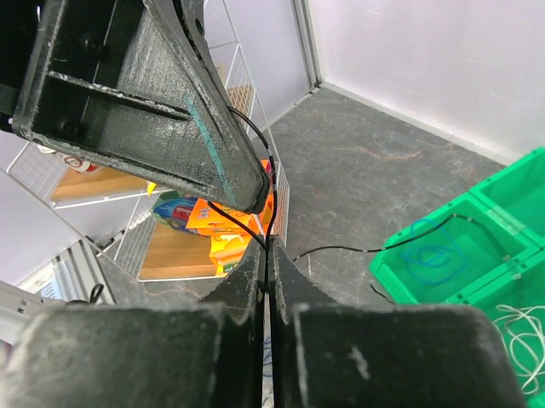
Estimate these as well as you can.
Of the spot at x=106, y=129 and the spot at x=166, y=201, the more distant from the viewpoint is the spot at x=166, y=201.
Of the spot at x=169, y=33 and the spot at x=356, y=219, the more distant from the viewpoint is the spot at x=356, y=219.
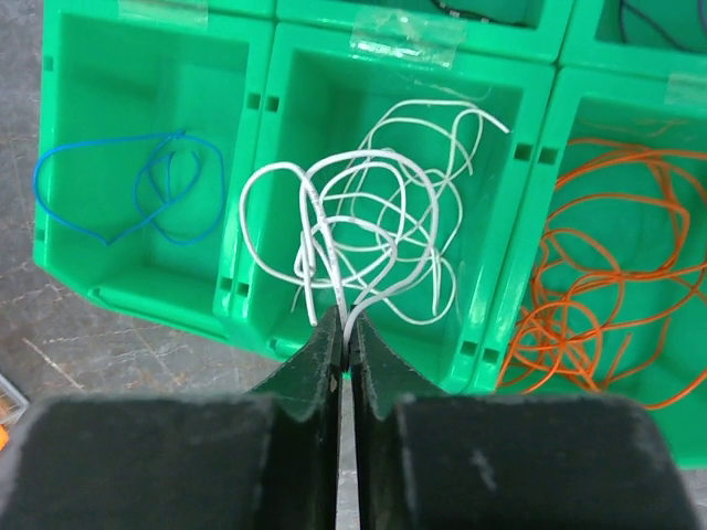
Of the spot at x=368, y=237 and the spot at x=138, y=475, the more distant from the viewpoint is the spot at x=368, y=237.
Of the spot at x=75, y=176 and the spot at x=132, y=247, the more distant from the viewpoint is the spot at x=132, y=247.
